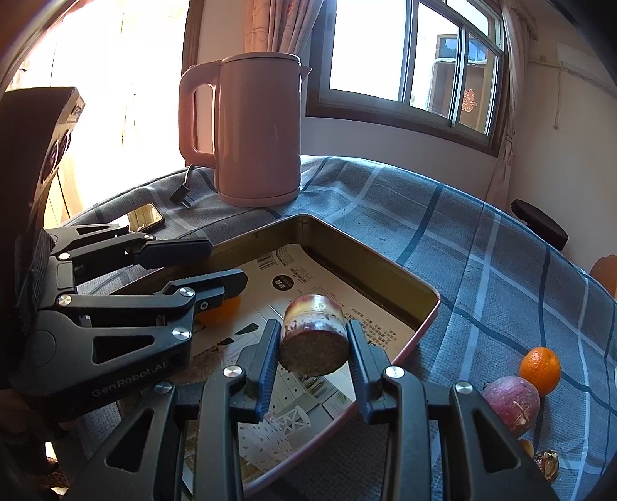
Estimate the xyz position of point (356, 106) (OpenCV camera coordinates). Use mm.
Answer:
(232, -821, 1003)

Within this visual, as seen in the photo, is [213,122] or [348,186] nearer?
[213,122]

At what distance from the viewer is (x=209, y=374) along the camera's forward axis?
137mm

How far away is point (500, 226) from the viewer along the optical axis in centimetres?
26.1

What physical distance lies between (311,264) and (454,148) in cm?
171.4

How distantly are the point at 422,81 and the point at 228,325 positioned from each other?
1679 mm

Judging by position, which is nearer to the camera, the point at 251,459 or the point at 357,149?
the point at 251,459

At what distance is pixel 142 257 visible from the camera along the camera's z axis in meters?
0.12

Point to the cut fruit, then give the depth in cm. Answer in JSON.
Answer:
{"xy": [314, 339], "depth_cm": 9.4}

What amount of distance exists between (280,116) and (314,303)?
28.3 cm

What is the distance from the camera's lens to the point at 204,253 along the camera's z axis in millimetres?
160

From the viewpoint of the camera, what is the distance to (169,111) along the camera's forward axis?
0.72 meters

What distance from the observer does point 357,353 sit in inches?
3.48

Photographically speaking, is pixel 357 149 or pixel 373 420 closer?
pixel 373 420

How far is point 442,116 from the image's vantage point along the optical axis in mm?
1212

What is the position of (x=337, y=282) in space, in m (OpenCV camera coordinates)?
(0.024, 0.016, 0.215)

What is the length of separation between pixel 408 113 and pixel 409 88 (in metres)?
0.17

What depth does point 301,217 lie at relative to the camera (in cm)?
22.2
